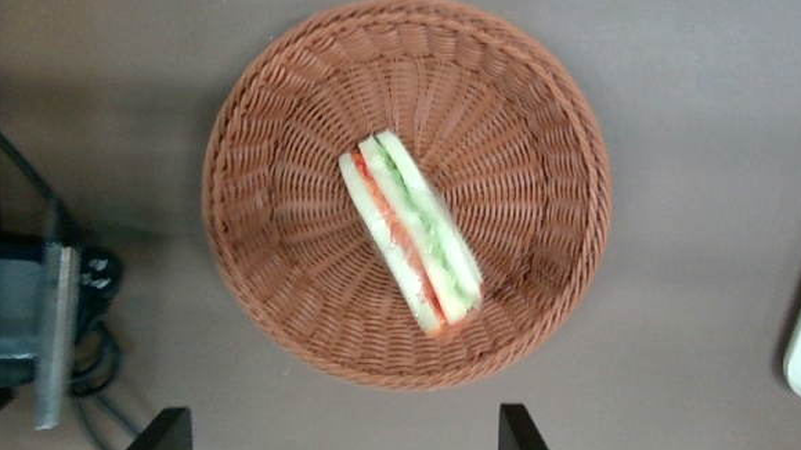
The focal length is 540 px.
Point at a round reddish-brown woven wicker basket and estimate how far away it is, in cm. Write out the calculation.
Location: (285, 129)
Edge pixels: (202, 192), (610, 192)
Span in the image = 610 - 202 = 408 px
Actual span ≈ 28.9 cm
Depth = focal length × actual span / span in the image = 540 × 28.9 / 408 = 38.2 cm
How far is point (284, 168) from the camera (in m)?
0.418
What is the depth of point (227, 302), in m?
0.465
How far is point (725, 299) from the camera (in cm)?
46.3
